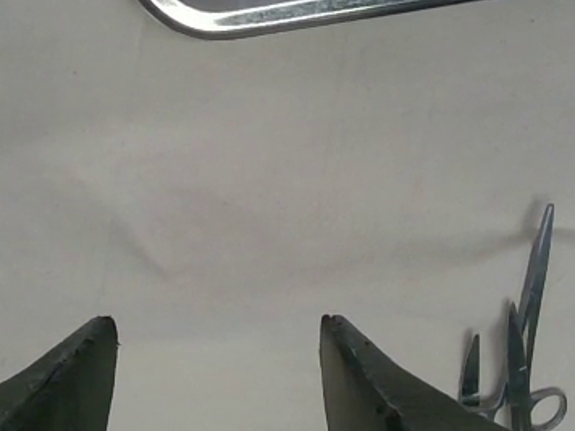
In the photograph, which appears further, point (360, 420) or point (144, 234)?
point (144, 234)

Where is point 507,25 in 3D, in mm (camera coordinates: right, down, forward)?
(86, -75, 252)

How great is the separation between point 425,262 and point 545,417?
0.126 meters

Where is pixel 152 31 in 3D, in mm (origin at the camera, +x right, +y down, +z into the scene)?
(-50, -68, 229)

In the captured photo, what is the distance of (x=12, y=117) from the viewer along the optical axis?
23.2cm

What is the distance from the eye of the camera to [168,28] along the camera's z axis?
229 millimetres

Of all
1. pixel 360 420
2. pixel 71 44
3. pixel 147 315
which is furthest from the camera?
pixel 147 315

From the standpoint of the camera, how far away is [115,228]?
25.7 cm

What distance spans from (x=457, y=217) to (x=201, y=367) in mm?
135

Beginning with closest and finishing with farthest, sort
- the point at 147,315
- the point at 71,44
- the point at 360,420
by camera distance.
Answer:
the point at 360,420, the point at 71,44, the point at 147,315

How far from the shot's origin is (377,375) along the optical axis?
10.4 centimetres

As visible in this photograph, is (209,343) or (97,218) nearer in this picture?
(97,218)

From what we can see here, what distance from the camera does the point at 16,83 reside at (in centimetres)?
22.7

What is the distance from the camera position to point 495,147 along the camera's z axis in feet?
0.893

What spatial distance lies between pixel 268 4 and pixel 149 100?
58 mm

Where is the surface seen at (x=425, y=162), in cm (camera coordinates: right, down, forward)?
(5.8, -2.2, 26.9)

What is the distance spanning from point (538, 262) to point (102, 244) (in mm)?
198

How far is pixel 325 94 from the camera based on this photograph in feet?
0.821

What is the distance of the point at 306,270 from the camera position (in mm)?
280

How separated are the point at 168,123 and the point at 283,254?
7.6cm

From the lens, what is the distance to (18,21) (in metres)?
0.219

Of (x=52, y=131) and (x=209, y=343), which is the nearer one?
(x=52, y=131)

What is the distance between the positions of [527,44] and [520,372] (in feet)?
0.535
